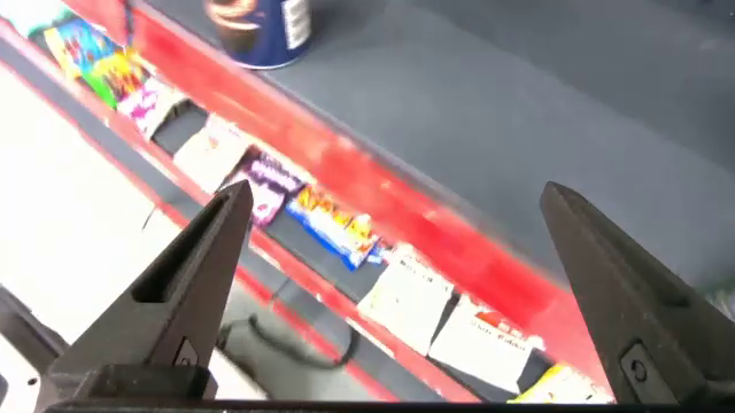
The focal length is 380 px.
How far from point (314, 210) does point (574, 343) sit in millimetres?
484

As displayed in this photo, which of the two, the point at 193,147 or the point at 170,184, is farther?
the point at 170,184

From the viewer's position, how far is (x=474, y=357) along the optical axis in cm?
56.6

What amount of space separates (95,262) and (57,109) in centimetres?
58.1

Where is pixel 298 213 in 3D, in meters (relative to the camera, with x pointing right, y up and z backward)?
(-0.117, -0.013, -0.653)

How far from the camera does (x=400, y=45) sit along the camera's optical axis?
0.287m

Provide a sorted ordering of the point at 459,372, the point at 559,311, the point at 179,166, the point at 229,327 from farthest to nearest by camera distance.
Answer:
the point at 229,327 → the point at 179,166 → the point at 459,372 → the point at 559,311

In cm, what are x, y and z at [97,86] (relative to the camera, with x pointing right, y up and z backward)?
(-55.0, 24.7, -77.3)

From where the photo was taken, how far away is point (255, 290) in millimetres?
1048

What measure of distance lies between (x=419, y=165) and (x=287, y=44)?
118 millimetres

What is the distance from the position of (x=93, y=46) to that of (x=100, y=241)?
604 millimetres

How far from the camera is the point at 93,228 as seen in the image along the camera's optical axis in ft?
3.831

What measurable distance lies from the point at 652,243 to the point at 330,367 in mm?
931

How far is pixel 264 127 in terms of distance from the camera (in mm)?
268

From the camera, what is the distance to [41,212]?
118.3 cm

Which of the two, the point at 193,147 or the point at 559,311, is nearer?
the point at 559,311

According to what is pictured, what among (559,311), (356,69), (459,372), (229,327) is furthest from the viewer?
(229,327)

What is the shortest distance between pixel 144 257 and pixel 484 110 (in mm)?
1174

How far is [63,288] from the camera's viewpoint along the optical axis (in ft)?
3.598

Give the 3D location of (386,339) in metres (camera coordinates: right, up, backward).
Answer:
(0.032, -0.210, -0.599)

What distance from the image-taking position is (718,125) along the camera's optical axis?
10.62 inches

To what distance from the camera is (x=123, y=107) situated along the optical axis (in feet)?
2.486

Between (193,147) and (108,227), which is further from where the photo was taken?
(108,227)
